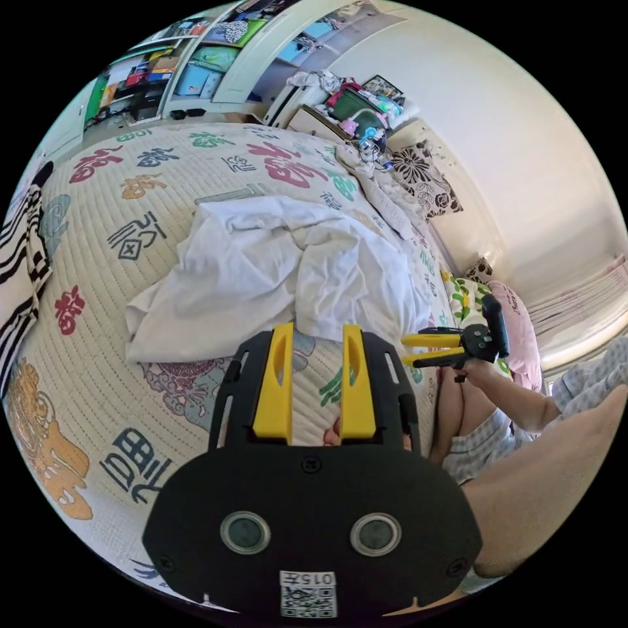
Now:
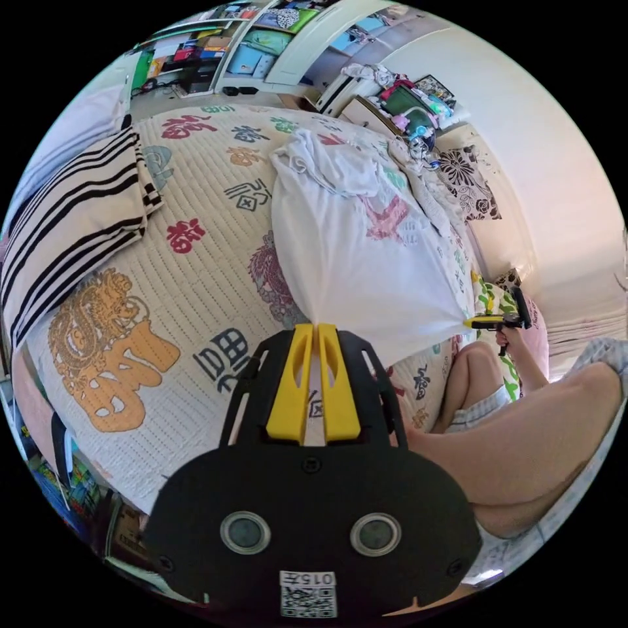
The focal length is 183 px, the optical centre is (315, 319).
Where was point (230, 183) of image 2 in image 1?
[116, 226]
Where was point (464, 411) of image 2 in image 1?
[462, 437]
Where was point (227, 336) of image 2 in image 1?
[127, 438]
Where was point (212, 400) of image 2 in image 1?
[134, 508]
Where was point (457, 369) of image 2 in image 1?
[445, 387]
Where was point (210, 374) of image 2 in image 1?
[121, 484]
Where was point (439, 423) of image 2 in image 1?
[435, 450]
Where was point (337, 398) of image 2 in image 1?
moved
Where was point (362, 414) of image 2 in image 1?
on the gripper
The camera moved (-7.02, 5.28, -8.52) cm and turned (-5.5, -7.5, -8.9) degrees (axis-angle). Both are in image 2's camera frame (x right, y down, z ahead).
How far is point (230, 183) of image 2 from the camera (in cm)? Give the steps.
In image 1: (116, 226)
Lens distortion: too large to triangulate
Depth ≈ 21.9 cm
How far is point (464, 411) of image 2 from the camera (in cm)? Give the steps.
In image 1: (462, 437)
Lens distortion: too large to triangulate
Depth ≈ 39.0 cm
